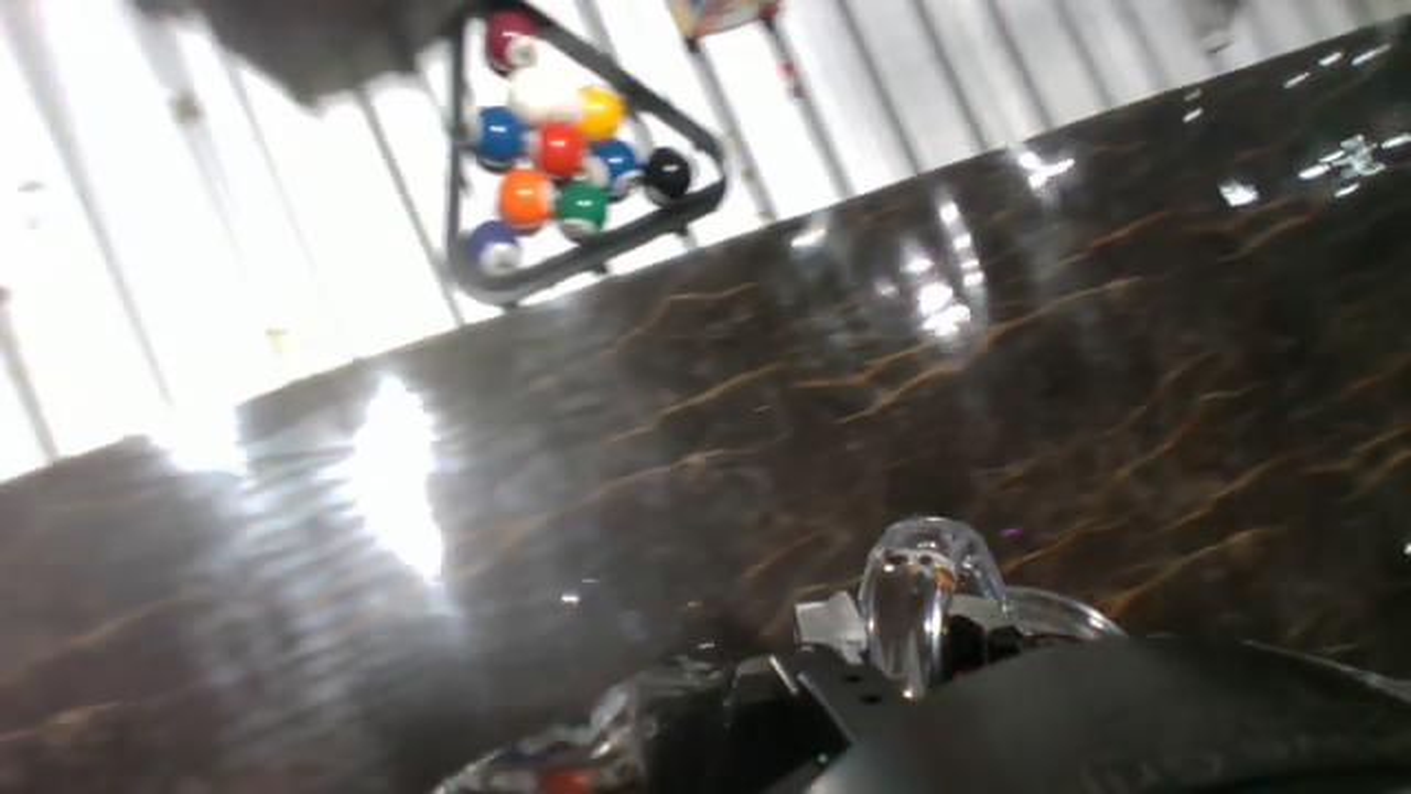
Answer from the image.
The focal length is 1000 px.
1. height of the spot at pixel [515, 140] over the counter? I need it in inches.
0.7
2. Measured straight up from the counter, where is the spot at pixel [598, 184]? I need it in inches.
0.6
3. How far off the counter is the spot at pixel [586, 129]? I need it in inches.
0.7
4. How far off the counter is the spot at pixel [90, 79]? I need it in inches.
0.0
